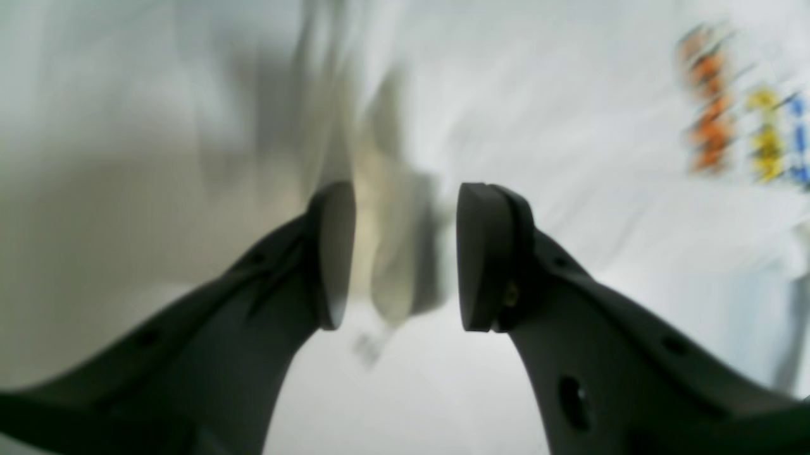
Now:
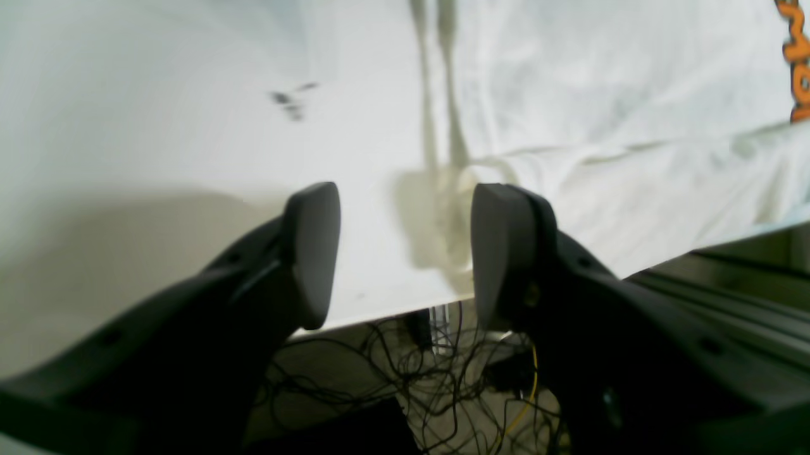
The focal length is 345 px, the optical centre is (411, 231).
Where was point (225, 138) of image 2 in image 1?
[302, 394]
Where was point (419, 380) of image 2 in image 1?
out of view
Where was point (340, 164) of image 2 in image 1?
[402, 423]
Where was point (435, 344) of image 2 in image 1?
out of view
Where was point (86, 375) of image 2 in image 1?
on the gripper
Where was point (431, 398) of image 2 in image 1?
out of view
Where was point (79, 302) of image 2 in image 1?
out of view
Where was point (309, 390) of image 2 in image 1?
out of view
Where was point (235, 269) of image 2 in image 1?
on the gripper
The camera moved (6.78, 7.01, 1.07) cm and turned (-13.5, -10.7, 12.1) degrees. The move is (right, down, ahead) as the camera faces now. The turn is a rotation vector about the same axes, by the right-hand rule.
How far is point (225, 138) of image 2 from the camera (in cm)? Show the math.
Same point in image 1: (302, 394)
Lens distortion: small
Corrected for the turn = (302, 394) rotated by (13.5, 10.7, -12.1) degrees = (399, 310)
Disparity in x = 399 − 225 = 174 px
Pixels from centre = 399 − 411 = -12 px
Depth = (focal length × move right − pixels from centre × move ahead) / disparity = (345 × 6.78 − (-12) × 1.07) / 174 = (2339.1 − (-12.84)) / 174 = 2351.94 / 174 = 13.5 cm
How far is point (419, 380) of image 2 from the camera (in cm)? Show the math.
Same point in image 1: out of view, so can't triangulate
Depth by eye ≈ 99.3 cm
